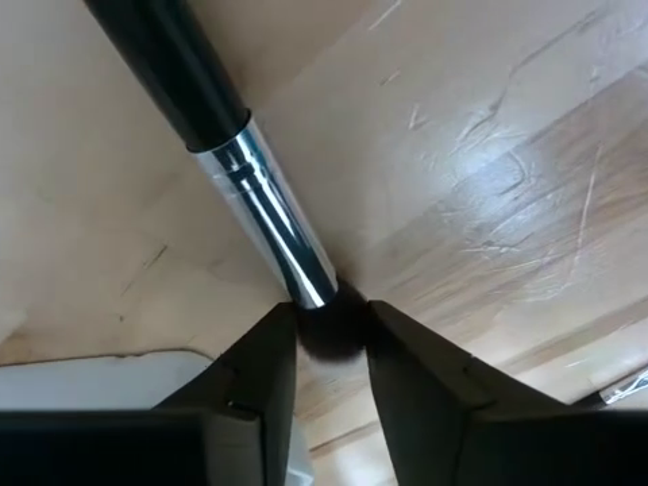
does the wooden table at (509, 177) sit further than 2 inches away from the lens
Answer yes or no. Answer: yes
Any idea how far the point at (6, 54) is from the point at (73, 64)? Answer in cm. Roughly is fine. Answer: around 1 centimeter
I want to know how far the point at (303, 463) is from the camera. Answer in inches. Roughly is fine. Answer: around 6 inches
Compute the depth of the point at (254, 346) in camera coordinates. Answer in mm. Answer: around 78 millimeters
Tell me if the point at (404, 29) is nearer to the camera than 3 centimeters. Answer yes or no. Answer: no
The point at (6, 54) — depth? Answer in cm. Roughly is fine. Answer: around 6 centimeters
